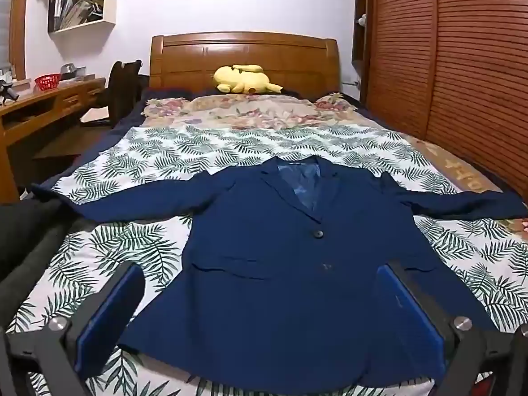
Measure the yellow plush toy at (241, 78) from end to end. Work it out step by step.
Physical size ≈ 38.2 cm
Edge pixels: (213, 78), (269, 79)
Size in pixels = √((269 − 213)² + (79 − 78)²) = 56 px
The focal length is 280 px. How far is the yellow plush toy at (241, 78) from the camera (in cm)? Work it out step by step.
Distance from the camera = focal length × physical size ÷ size in pixels = 280 × 38.2 ÷ 56 = 191.0 cm
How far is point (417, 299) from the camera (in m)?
0.076
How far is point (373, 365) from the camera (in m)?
0.243
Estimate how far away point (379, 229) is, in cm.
52.0
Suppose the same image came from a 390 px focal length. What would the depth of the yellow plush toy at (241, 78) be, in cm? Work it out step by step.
Distance from the camera = focal length × physical size ÷ size in pixels = 390 × 38.2 ÷ 56 = 266.0 cm
